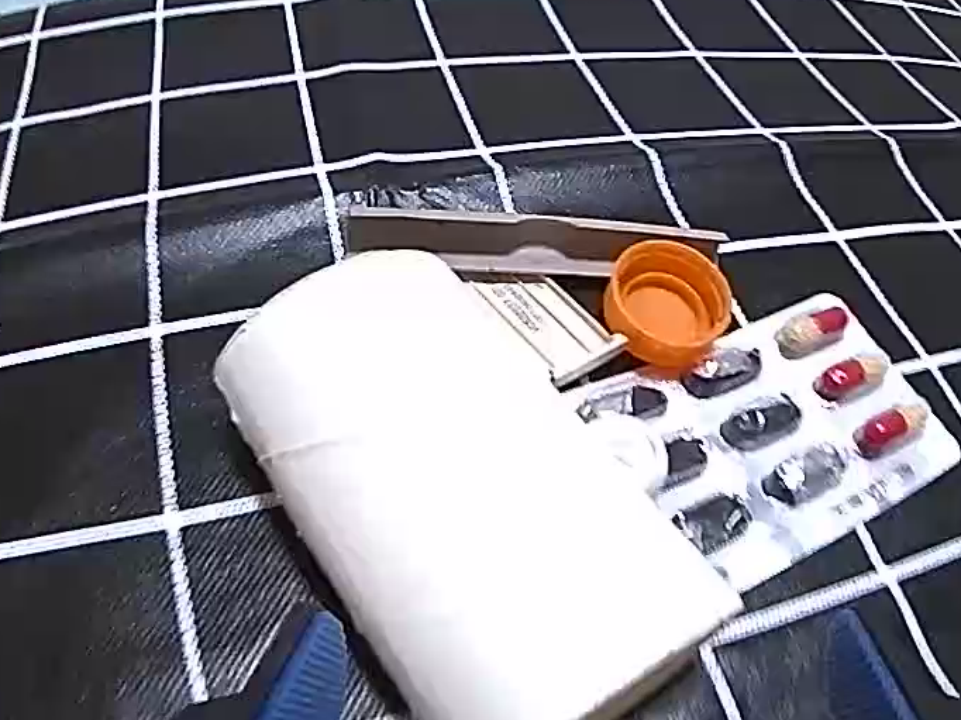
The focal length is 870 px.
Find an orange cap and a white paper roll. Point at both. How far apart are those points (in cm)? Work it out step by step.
Orange cap: at (671, 293), depth ~ 21.8 cm
White paper roll: at (506, 567), depth ~ 13.9 cm
Gap across the image ~ 6.4 cm
Depth gap = 21.8 - 13.9 = 7.9 cm
Distance = sqrt(gap across the image**2 + depth gap**2) = sqrt(6.4**2 + 7.9**2) = 10.2 cm
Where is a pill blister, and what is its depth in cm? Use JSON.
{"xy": [795, 433], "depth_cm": 20.4}
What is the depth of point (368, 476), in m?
0.147
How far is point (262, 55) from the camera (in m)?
0.263
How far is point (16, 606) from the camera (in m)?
0.141
